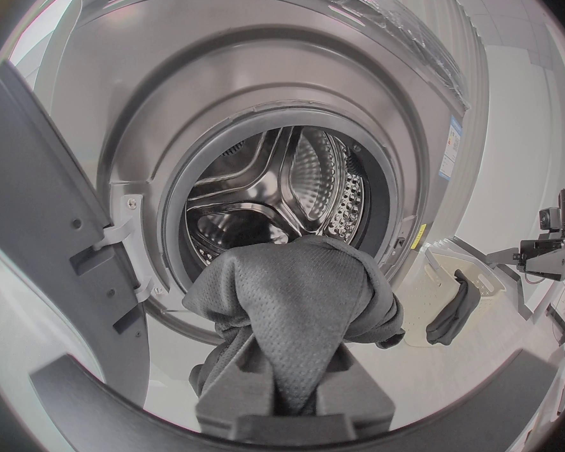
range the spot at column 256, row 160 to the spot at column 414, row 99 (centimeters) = 35
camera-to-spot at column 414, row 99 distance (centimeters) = 13
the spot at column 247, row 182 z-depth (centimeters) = 42
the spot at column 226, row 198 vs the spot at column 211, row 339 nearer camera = spot at column 211, row 339
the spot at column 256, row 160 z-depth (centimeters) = 40
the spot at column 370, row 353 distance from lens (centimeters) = 46
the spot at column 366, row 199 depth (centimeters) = 27
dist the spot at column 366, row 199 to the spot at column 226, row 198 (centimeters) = 34
